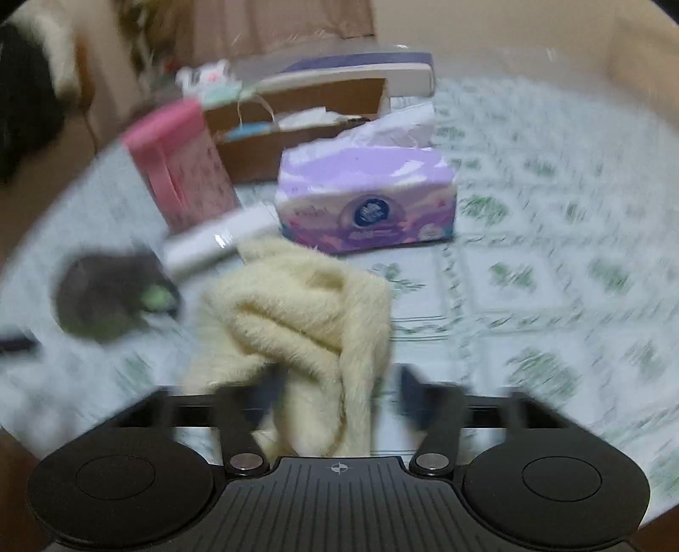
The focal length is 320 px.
The camera sees the purple tissue pack at (345, 200) at a depth of 22.7 centimetres.
The real-world width of the purple tissue pack at (345, 200) is close to 8.4 centimetres.
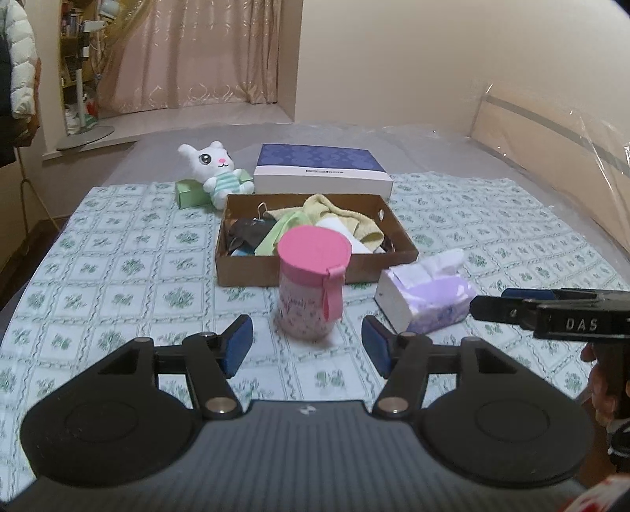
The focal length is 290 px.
The camera sees the blue-white box at (285, 167) at a depth of 74.0 centimetres.
The real-world width of the pink Hello Kitty canister at (314, 255) is close to 7.8 centimetres.
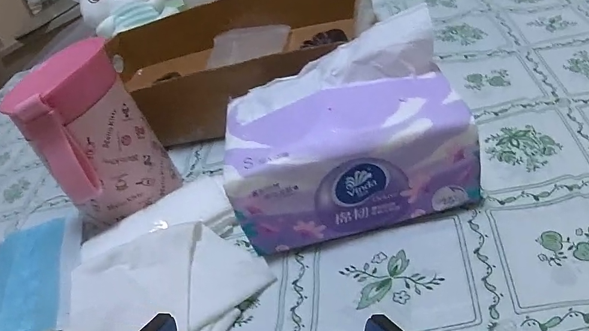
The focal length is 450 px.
The camera sees the white cloth at (180, 270) at a depth of 25.3 centimetres.
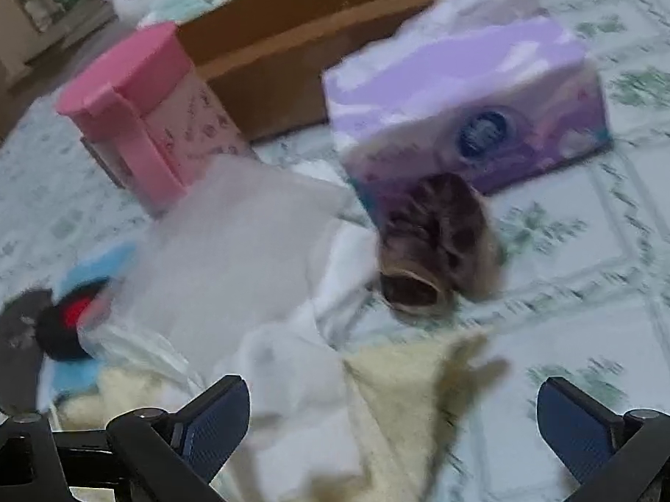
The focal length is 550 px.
The camera sees the tissue pack at (490, 104) at a depth of 25.0 centimetres.
